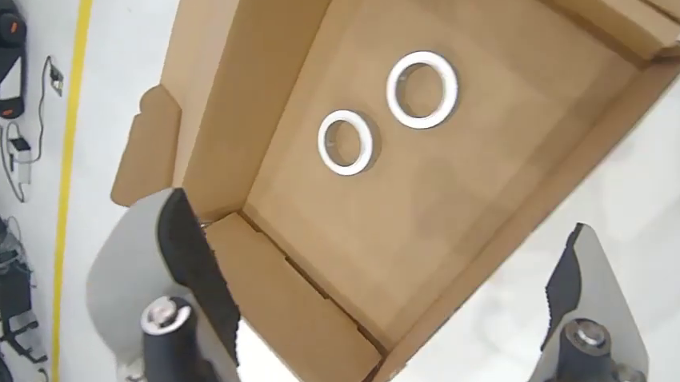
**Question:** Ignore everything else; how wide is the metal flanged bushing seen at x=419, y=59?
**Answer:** Best guess: 1.9 inches.

